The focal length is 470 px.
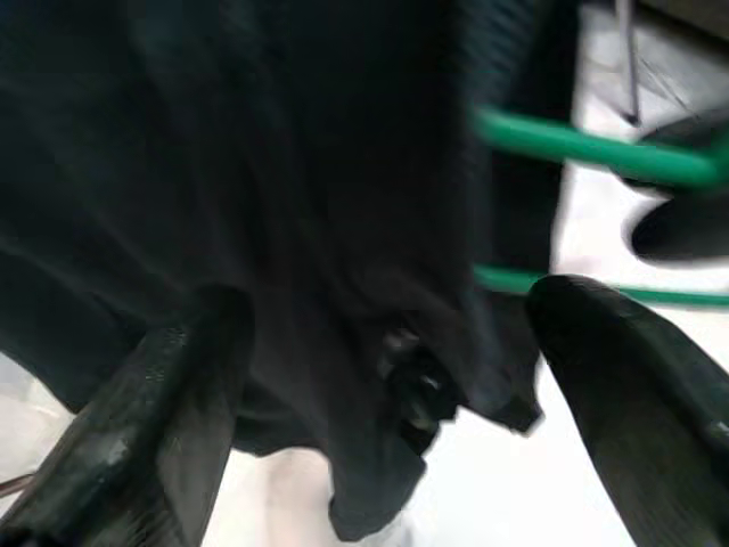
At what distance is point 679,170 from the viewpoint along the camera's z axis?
0.10 meters

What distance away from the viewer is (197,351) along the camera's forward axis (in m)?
0.07

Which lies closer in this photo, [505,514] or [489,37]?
[489,37]

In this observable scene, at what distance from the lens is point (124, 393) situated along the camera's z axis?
0.194 feet

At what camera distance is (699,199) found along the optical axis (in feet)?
0.34

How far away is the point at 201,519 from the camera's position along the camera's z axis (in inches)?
2.74

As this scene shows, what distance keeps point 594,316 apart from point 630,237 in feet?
0.16

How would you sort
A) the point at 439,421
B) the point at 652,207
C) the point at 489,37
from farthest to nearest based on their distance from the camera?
the point at 439,421 → the point at 652,207 → the point at 489,37

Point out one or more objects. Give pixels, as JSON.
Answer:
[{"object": "hanging black cloth", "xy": [285, 217]}]

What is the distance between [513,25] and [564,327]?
0.180 ft

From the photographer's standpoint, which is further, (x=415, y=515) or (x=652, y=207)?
(x=415, y=515)

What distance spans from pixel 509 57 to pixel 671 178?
51 mm

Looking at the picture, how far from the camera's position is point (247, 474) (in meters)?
0.74

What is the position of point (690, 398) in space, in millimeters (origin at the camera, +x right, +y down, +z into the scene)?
(40, 16, 58)

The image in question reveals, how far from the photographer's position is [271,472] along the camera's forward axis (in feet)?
2.44

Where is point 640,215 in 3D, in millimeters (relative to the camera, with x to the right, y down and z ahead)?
(66, -14, 113)

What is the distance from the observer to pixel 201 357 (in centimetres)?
6.8

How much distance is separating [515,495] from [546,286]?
73.3 centimetres
